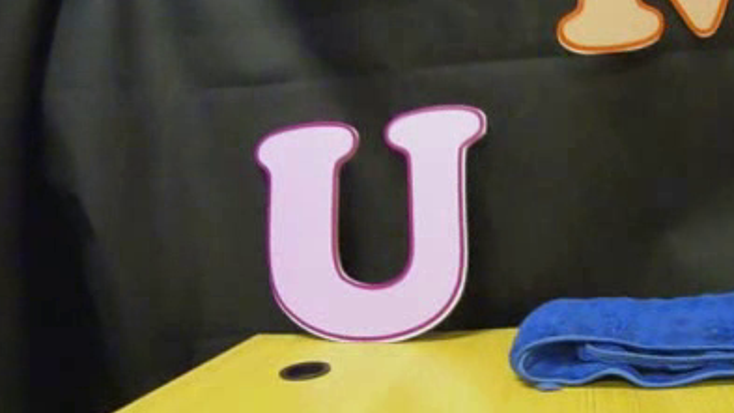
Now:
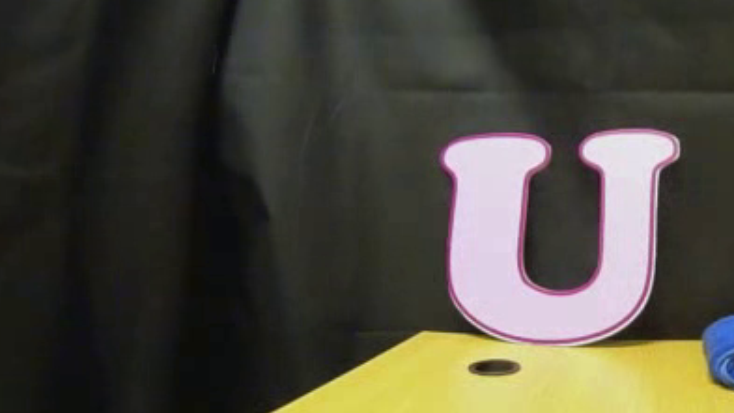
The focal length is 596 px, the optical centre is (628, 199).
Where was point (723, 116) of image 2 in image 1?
[531, 84]
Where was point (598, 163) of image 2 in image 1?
[404, 146]
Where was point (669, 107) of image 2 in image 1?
[474, 79]
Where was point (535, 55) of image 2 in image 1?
[339, 38]
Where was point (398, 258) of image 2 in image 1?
[220, 262]
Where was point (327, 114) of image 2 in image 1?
[145, 121]
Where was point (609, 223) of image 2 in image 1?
[419, 208]
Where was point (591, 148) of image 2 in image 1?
[397, 130]
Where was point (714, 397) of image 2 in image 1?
[514, 396]
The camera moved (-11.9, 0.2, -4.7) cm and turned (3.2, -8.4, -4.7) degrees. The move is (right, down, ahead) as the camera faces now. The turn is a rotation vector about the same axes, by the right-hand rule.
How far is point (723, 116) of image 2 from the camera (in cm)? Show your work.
In image 1: (531, 84)
Lens distortion: too large to triangulate
Estimated depth ≈ 70.8 cm
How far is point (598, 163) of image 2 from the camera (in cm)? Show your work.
In image 1: (404, 146)
Lens distortion: too large to triangulate
Estimated depth ≈ 73.6 cm
